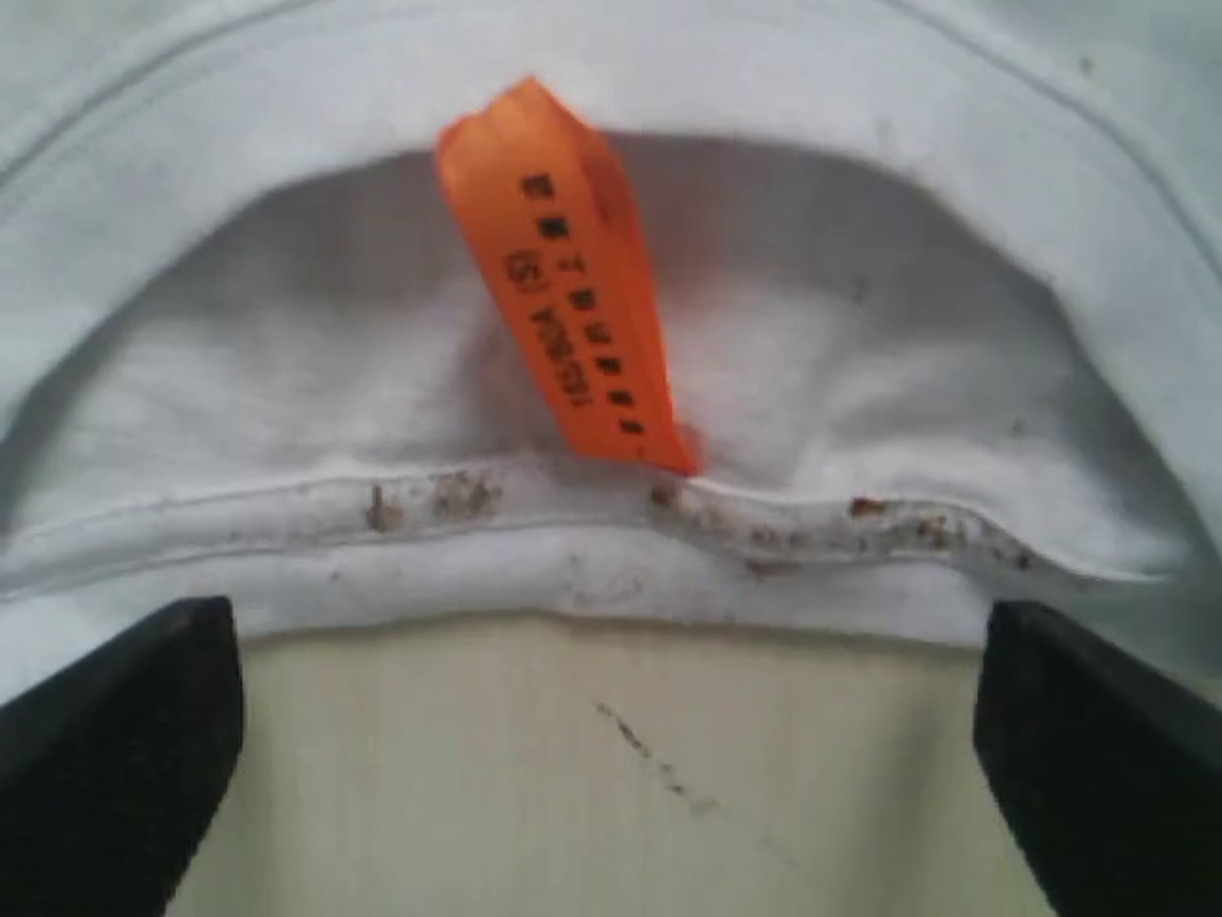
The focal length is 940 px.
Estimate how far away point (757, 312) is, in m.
0.115
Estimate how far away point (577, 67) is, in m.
0.101
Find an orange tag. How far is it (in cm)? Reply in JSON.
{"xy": [573, 287], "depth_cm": 10.1}
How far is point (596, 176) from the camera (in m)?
0.096
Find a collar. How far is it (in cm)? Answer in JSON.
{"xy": [573, 533], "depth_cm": 12.7}
